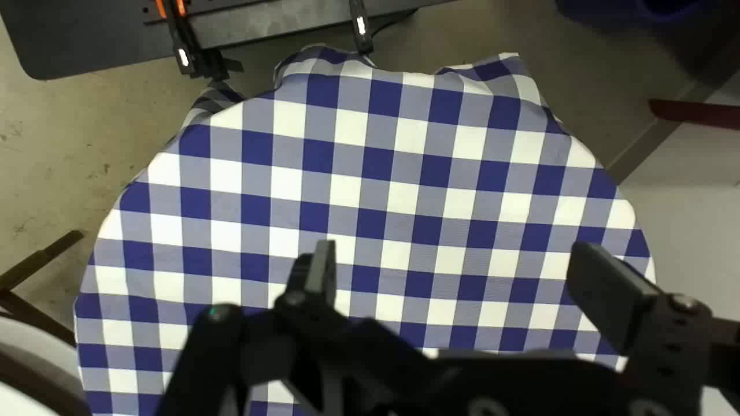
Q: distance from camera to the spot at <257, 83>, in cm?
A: 130.8 cm
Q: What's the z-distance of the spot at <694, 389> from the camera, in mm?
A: 80 mm
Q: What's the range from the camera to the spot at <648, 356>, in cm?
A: 8.9 cm
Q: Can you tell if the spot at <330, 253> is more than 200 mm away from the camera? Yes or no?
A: no
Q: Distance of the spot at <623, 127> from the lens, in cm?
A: 145.0 cm
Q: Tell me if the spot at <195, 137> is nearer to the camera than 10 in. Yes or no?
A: no
